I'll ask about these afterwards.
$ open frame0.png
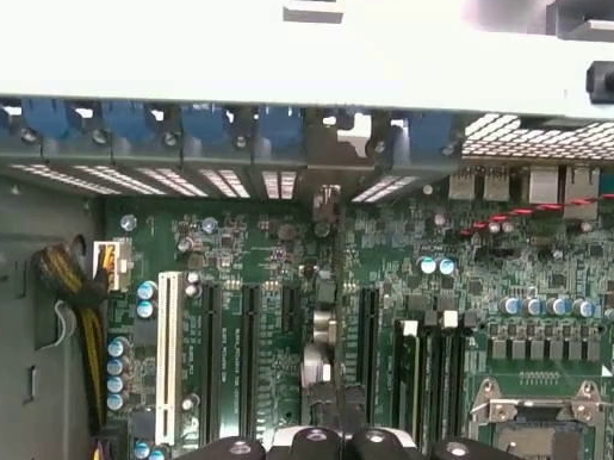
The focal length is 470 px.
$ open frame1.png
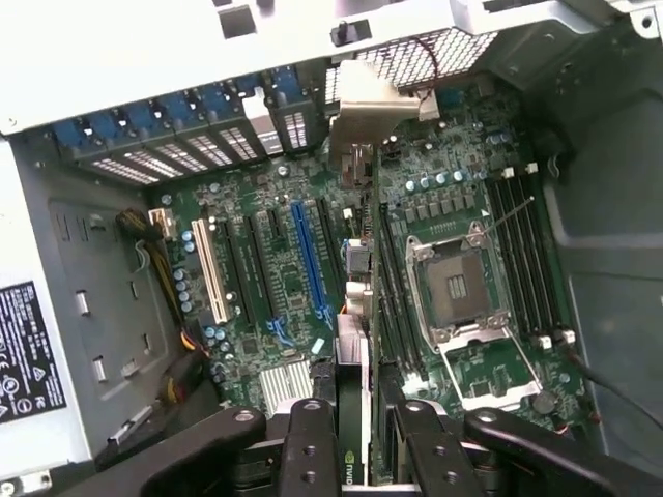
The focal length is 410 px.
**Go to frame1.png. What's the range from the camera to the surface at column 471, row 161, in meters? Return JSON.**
{"estimate_m": 0.344}

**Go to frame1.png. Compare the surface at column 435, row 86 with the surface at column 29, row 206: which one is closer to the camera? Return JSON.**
{"estimate": "surface at column 29, row 206"}

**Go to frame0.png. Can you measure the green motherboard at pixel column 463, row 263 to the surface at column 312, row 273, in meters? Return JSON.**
{"estimate_m": 0.080}

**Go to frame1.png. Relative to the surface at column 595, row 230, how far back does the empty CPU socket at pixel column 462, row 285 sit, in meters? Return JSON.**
{"estimate_m": 0.047}

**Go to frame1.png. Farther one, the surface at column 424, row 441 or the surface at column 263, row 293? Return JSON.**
{"estimate": "surface at column 263, row 293"}

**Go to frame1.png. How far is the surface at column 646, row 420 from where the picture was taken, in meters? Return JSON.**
{"estimate_m": 0.287}

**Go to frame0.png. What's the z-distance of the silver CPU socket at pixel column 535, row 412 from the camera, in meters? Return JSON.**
{"estimate_m": 0.246}

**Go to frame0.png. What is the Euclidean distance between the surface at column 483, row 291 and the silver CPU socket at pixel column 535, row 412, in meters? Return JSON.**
{"estimate_m": 0.072}

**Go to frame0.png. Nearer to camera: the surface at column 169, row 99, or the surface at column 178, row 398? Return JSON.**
{"estimate": "surface at column 169, row 99"}

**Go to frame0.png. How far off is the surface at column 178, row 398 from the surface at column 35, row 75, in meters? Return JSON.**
{"estimate_m": 0.180}

